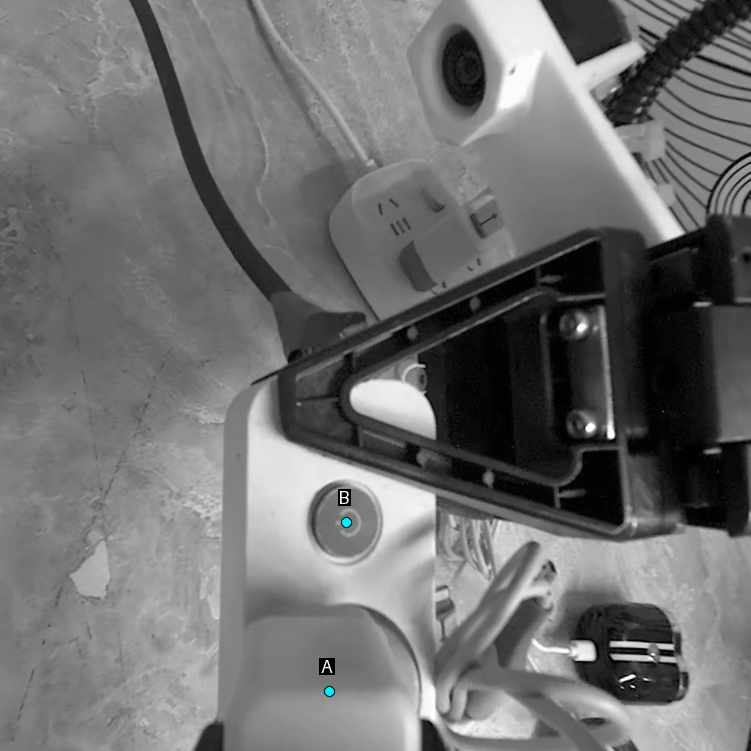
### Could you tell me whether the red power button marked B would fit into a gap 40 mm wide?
Yes

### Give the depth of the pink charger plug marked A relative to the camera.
77 mm

